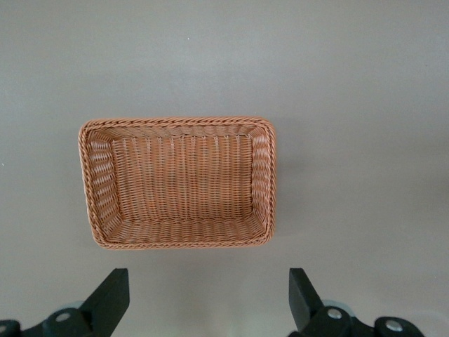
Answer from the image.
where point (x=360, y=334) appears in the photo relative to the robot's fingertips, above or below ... below
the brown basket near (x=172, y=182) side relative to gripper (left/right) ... left
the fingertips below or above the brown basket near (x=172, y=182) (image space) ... below
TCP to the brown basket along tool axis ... 15 inches
